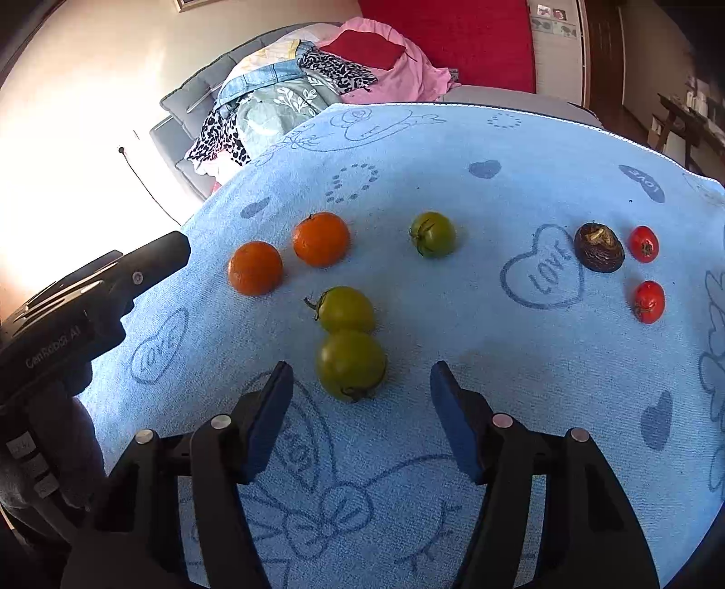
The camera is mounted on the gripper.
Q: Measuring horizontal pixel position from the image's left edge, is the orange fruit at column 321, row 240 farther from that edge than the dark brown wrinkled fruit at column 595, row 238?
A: no
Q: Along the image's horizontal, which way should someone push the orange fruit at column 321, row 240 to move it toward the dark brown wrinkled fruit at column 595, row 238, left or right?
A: right
